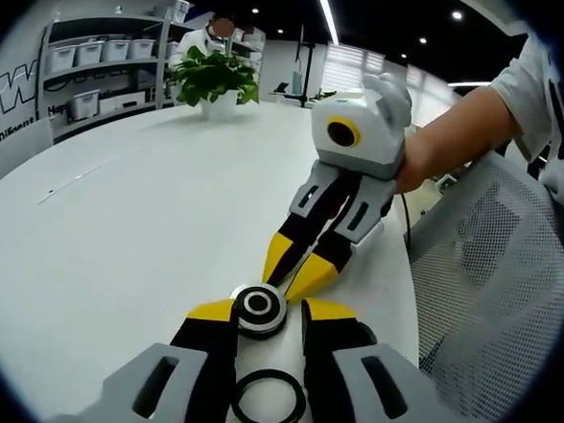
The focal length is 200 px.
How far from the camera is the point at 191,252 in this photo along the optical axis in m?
0.18

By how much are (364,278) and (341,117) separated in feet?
0.50

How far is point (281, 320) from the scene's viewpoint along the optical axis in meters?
0.13

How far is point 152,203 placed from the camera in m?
0.23

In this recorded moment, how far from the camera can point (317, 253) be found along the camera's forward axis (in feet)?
0.49

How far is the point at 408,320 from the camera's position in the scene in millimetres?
146

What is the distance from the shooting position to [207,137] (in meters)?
0.50

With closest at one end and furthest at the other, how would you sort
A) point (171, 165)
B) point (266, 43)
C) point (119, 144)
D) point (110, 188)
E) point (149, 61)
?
point (110, 188) < point (171, 165) < point (119, 144) < point (149, 61) < point (266, 43)

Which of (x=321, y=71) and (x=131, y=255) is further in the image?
(x=321, y=71)

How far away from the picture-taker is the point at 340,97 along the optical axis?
0.439ft

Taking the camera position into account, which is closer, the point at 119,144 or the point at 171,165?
the point at 171,165

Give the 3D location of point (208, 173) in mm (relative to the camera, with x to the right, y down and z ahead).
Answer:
(-124, -65, 324)

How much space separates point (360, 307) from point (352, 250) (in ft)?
0.20

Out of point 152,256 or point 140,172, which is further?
point 140,172

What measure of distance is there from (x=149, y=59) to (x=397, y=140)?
2.43m

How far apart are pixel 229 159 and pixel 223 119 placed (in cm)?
45.0

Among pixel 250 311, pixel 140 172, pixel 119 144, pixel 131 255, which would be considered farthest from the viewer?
pixel 119 144

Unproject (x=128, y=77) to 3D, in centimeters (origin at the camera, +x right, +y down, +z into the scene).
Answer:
(-196.5, -171.3, 158.4)

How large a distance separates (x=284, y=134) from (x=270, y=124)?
0.527 feet

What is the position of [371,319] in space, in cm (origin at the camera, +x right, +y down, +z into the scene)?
(7.9, 9.6, 14.8)

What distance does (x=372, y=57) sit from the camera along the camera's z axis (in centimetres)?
365.9

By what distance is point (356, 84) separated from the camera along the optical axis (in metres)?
4.18

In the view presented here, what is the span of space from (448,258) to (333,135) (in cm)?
20.7
